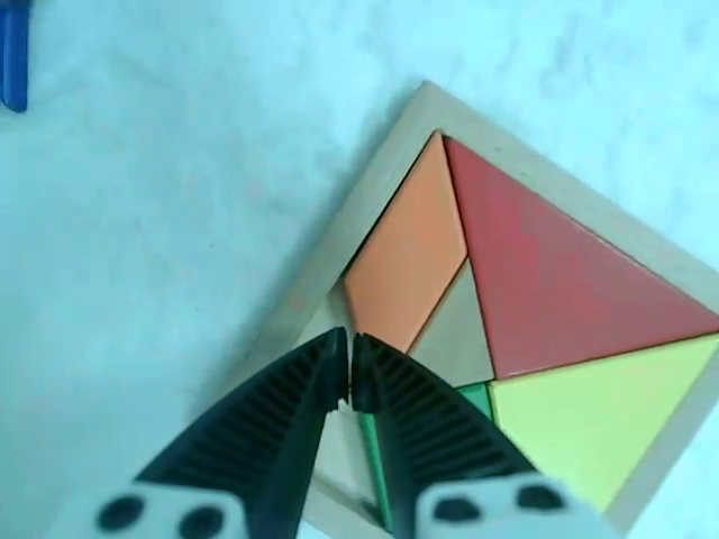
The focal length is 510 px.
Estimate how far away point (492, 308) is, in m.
0.137
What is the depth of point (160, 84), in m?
0.134
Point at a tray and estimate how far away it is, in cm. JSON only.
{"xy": [388, 174], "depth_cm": 13.5}
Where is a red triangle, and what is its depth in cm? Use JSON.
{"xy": [552, 258], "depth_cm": 13.7}
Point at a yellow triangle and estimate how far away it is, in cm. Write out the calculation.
Location: (594, 414)
Edge pixels: (602, 359), (628, 478)
Size in pixels = √((628 − 602)² + (478 − 359)²) = 122 px
Actual size ≈ 3.5 cm
Depth = focal length × actual size / size in pixels = 510 × 3.5 / 122 = 14.6 cm
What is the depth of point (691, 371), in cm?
14.2
